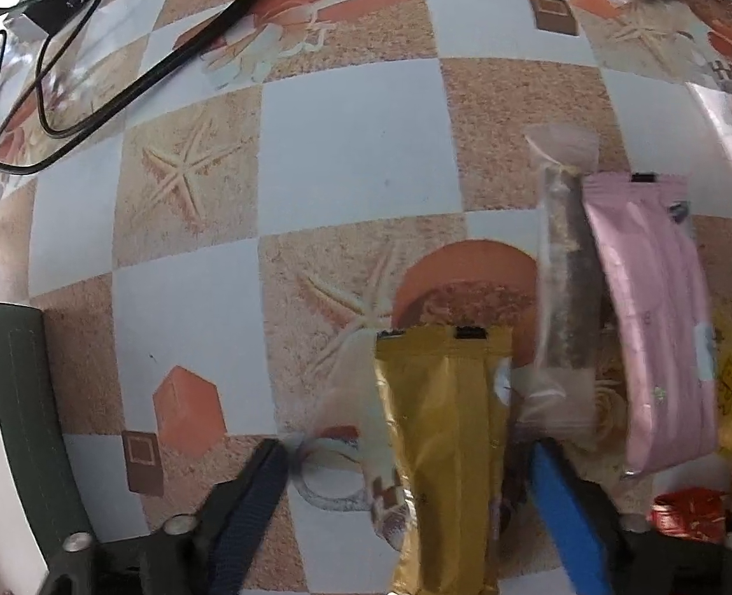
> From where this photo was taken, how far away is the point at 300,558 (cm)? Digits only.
11.2
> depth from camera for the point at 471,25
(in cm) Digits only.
12.4
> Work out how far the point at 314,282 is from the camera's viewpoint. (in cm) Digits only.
12.0
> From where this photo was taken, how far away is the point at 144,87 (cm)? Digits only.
13.5
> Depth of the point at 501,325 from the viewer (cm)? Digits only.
11.3
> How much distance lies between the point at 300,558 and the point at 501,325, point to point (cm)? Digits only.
10.4
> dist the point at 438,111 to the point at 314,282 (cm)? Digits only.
7.1
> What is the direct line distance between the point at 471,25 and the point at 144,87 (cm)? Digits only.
13.9
